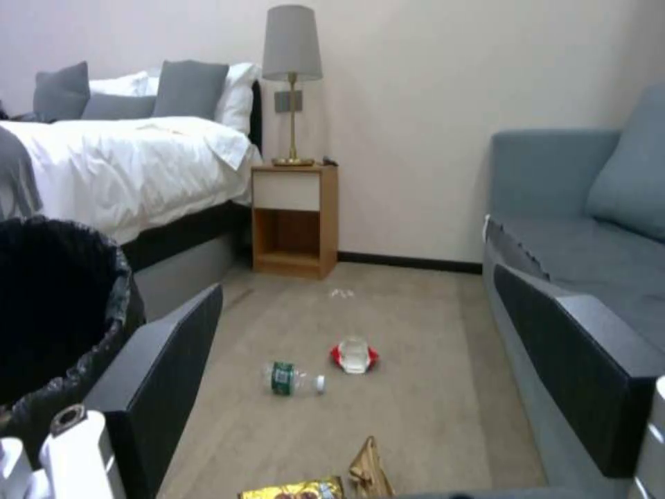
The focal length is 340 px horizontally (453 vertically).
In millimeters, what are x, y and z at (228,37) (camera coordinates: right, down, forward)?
(-633, -945, 2056)

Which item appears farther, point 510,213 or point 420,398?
point 510,213

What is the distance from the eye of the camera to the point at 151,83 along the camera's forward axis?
2.037 meters

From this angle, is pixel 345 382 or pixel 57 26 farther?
pixel 57 26

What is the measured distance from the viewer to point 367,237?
2016 millimetres

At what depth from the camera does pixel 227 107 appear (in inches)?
74.40

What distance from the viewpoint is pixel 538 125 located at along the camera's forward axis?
1691 mm

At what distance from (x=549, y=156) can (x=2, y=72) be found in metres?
3.688

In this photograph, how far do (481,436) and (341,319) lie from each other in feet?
2.200

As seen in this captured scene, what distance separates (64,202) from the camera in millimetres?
878

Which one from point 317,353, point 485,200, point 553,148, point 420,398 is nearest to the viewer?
point 420,398

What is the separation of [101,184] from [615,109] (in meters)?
2.126

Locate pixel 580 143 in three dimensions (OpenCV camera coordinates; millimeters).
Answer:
(1095, -339, 1506)

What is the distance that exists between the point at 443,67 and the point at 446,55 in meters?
0.044

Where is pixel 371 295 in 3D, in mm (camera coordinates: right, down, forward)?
(178, 176, 1609)

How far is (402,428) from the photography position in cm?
85.4

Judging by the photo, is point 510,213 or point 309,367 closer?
point 309,367

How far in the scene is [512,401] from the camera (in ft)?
3.086

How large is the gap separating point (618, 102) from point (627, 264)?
1125mm

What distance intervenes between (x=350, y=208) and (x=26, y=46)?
2537 millimetres

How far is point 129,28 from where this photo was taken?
2220mm

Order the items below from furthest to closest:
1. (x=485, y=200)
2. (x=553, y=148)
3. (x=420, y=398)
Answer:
1. (x=485, y=200)
2. (x=553, y=148)
3. (x=420, y=398)

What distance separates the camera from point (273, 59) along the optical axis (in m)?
1.669
